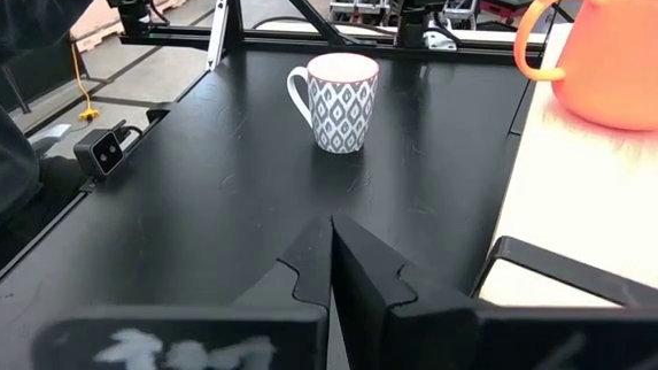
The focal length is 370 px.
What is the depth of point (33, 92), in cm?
247.7
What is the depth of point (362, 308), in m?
0.071
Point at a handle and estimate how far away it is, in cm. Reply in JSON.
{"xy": [299, 71], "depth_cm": 43.4}
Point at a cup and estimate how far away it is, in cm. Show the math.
Location: (340, 75)
Opposite edges: (319, 146), (338, 53)
Size in the image = sqrt((338 - 319)^2 + (146 - 53)^2) = 95 px
Actual size: about 11.7 cm
Depth = focal length * actual size / size in the image = 370 * 11.7 / 95 = 45.6 cm
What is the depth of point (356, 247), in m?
0.080
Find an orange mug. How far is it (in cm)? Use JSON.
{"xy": [603, 77], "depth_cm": 22.3}
